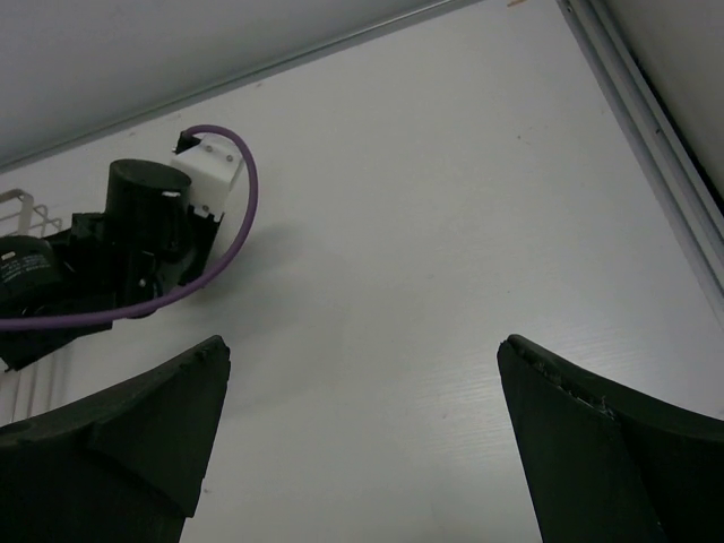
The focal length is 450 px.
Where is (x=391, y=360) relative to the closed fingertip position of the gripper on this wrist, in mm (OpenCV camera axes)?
(35, 61, 323)

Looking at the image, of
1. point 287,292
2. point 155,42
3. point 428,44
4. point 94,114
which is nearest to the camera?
point 287,292

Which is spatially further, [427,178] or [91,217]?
[427,178]

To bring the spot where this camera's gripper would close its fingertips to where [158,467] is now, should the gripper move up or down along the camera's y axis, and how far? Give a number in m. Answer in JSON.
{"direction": "down", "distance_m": 0.018}

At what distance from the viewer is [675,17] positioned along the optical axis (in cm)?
47.1

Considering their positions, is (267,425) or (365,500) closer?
(365,500)

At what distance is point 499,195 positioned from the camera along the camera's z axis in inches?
19.99

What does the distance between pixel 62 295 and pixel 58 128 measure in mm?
655

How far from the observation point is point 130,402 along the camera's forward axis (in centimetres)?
9.0

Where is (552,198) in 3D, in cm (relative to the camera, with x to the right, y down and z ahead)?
(21.4, -9.2, 48.9)

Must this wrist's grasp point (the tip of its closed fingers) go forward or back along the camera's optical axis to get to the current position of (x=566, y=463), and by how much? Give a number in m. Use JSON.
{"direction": "back", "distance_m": 0.050}

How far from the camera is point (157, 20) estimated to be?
0.66m

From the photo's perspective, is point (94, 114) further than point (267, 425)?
Yes

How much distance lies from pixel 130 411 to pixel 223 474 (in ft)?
1.45

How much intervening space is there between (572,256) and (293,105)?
1.445 ft

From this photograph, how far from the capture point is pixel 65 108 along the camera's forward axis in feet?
2.52

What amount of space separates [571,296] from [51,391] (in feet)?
2.11

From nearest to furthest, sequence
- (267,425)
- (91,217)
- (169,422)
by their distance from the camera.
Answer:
(169,422), (91,217), (267,425)

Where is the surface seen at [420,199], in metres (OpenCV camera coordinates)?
(0.072, -0.098, 0.534)

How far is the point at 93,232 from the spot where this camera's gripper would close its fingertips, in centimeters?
28.1

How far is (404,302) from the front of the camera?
1.611 feet

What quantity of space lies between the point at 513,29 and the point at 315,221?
0.38m

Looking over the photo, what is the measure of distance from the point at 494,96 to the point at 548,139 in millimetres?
95

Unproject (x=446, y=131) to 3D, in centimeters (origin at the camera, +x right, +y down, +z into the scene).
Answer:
(10.9, -18.9, 56.0)

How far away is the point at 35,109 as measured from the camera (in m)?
0.76

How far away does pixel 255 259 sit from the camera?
1.864ft

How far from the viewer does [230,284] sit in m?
0.56
